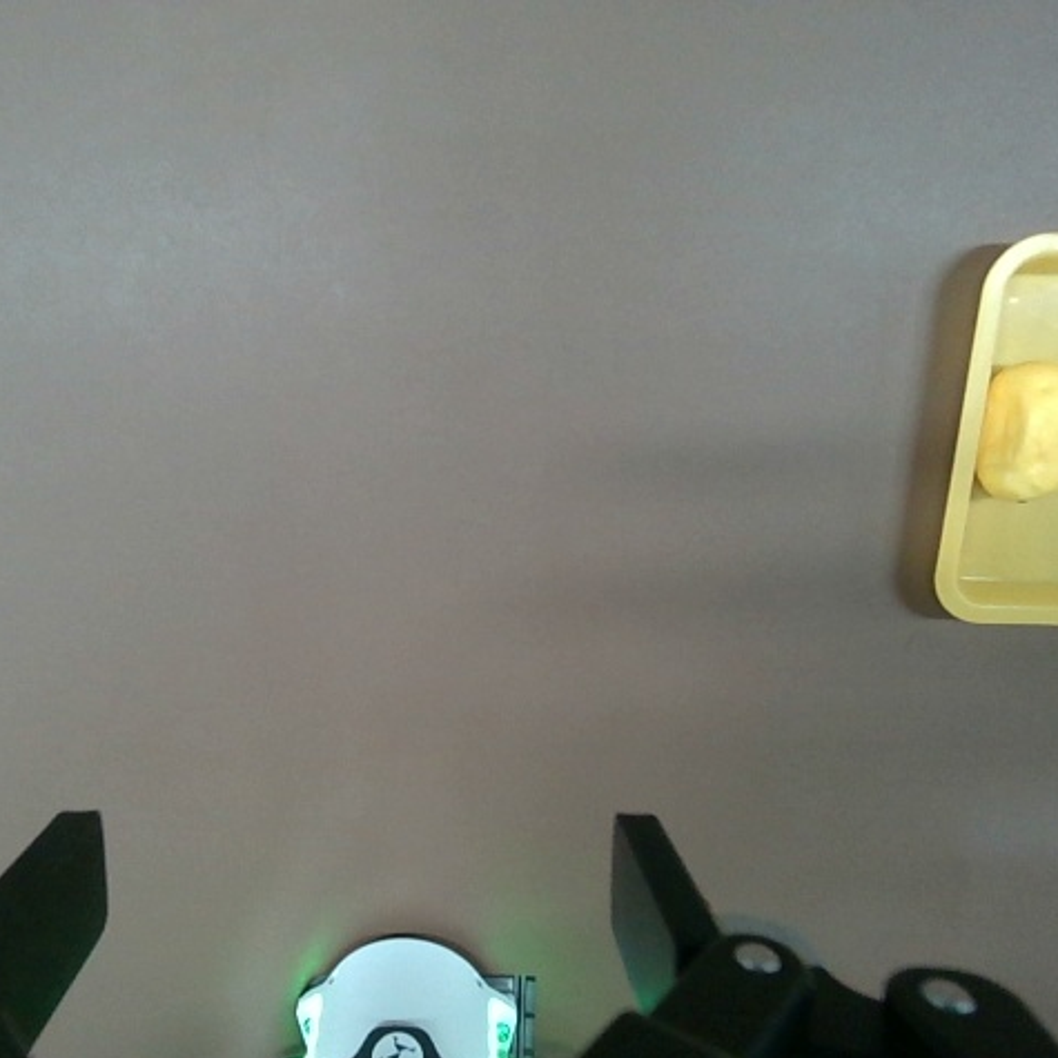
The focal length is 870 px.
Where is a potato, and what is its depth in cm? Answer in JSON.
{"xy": [1039, 402], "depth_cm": 54.2}
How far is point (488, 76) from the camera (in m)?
0.549
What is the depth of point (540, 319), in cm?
58.3
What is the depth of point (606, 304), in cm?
57.8
